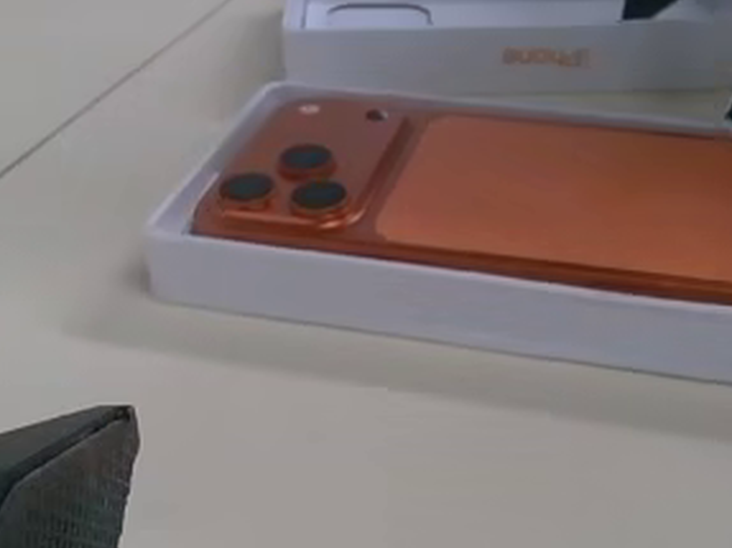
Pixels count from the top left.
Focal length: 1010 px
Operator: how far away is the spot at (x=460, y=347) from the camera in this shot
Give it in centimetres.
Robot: 23.9cm
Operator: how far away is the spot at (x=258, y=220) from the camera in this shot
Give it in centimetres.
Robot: 24.2cm
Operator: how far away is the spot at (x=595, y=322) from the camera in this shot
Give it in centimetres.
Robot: 22.2cm
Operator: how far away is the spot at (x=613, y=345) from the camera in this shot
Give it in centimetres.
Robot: 22.5cm
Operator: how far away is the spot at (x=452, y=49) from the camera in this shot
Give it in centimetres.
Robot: 35.0cm
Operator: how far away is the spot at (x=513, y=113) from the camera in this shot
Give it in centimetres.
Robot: 28.5cm
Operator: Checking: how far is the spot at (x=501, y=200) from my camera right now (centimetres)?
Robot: 24.6cm
